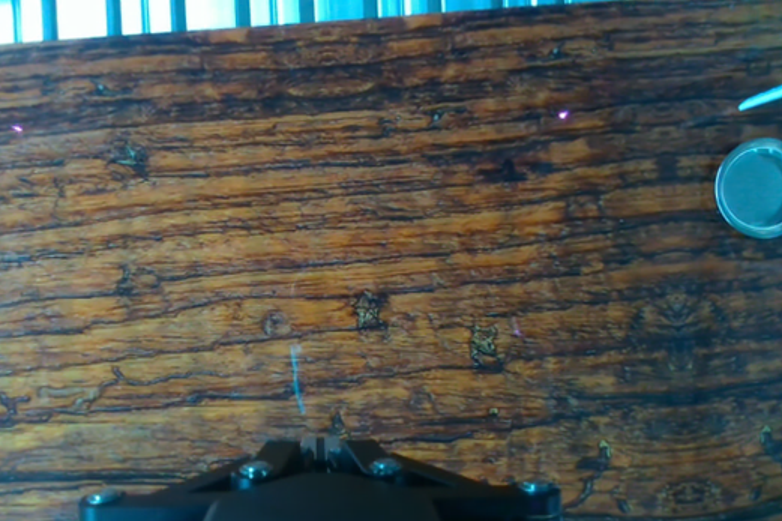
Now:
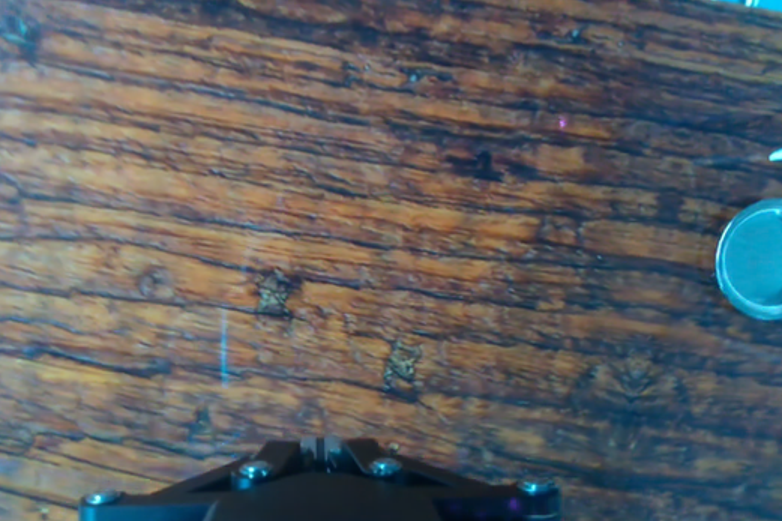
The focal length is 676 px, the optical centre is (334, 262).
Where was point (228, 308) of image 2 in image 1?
[335, 330]
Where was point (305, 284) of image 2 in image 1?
[391, 297]
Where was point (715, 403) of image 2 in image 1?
[749, 315]
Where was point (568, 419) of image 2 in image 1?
[630, 356]
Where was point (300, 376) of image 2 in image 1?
[405, 371]
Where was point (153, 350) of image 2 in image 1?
[286, 376]
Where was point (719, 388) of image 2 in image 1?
[749, 302]
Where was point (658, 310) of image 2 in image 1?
[681, 251]
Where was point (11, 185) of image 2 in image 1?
[150, 274]
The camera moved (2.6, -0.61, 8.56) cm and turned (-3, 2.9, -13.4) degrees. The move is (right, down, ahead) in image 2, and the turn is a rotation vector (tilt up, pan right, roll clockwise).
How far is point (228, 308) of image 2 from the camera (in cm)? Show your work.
Same point in image 1: (335, 330)
Lens distortion: small
With the camera's turn undone = (335, 330) rotated by (3, -2.9, 13.4) degrees = (289, 289)
Parallax in x = 289 − 228 = 61 px
Pixels from centre = 289 − 334 = -45 px
Depth = (focal length × move right − pixels from centre × move ahead) ÷ parallax = (676 × 2.6 − (-45) × 8.56) ÷ 61 = (1757.6 − (-385.2)) ÷ 61 = 2142.8 ÷ 61 = 35.1 cm
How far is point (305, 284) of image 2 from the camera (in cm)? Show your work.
Same point in image 1: (391, 297)
Lens distortion: small
With the camera's turn undone = (391, 297) rotated by (3, -2.9, 13.4) degrees = (351, 270)
Parallax in x = 351 − 305 = 46 px
Pixels from centre = 351 − 334 = 17 px
Depth = (focal length × move right − pixels from centre × move ahead) ÷ parallax = (676 × 2.6 − 17 × 8.56) ÷ 46 = (1757.6 − 145.52) ÷ 46 = 1612.08 ÷ 46 = 35.0 cm
